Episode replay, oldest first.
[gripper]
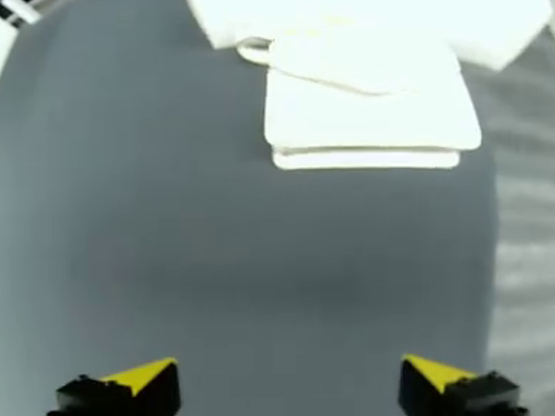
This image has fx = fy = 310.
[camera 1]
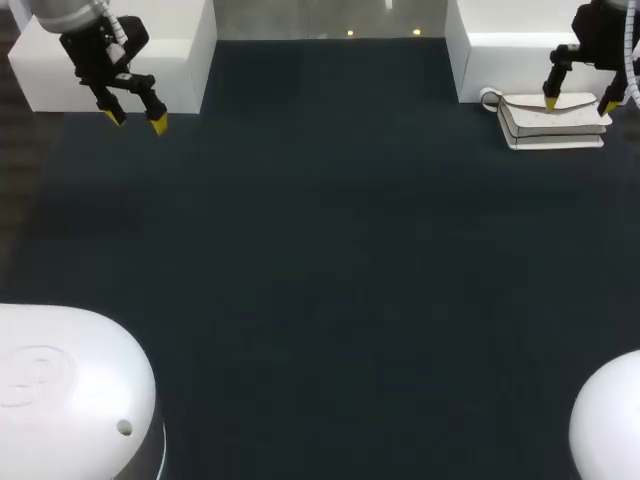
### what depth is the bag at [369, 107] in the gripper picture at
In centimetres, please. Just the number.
25.1

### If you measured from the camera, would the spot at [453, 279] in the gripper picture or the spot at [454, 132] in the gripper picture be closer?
spot at [454, 132] in the gripper picture

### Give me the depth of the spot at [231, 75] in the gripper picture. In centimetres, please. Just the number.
34.3

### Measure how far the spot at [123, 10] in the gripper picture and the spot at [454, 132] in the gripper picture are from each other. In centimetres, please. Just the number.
52.7

